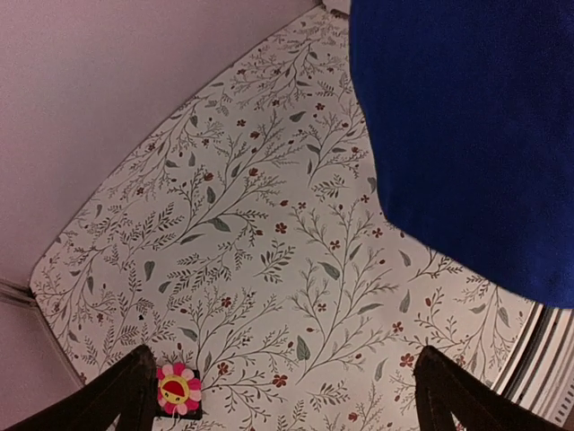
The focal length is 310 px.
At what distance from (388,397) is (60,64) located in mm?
630

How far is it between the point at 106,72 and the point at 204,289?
36.7 cm

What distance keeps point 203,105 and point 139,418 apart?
1.831 feet

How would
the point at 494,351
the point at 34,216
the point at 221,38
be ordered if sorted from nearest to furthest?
the point at 494,351, the point at 34,216, the point at 221,38

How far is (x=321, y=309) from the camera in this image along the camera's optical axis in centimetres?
37.9

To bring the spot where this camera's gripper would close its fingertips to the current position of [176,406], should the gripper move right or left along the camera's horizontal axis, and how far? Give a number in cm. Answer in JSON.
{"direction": "left", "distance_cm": 13.9}

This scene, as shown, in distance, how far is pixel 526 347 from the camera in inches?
12.42

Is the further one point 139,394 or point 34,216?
point 34,216

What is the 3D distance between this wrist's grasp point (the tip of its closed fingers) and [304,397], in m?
0.301

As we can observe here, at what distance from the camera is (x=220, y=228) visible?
17.38 inches

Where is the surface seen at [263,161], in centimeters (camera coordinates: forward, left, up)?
(48.2, 3.4, 7.9)

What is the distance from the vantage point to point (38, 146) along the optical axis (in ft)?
1.173

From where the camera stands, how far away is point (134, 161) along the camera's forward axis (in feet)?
1.692

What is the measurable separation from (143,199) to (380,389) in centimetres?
45.6

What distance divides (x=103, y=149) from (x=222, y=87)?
0.260 metres

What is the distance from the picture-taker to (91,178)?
47.9 cm

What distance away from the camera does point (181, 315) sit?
0.392 meters

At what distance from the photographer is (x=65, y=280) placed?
431 mm

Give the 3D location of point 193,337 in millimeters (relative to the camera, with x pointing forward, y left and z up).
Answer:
(378, 124, -171)

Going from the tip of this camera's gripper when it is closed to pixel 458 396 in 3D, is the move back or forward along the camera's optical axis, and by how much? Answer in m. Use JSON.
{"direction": "back", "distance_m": 0.028}

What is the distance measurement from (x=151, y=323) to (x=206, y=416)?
0.152 m

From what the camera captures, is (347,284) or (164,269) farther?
(164,269)

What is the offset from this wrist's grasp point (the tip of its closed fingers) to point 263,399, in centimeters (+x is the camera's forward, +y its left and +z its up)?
(24.4, 2.8, -18.5)

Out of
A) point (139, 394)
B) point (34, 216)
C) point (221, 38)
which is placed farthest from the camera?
point (221, 38)

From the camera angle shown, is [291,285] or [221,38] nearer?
[291,285]

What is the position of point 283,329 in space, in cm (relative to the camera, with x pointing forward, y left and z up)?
(37.2, 0.1, -15.3)

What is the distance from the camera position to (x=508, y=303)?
1.130ft
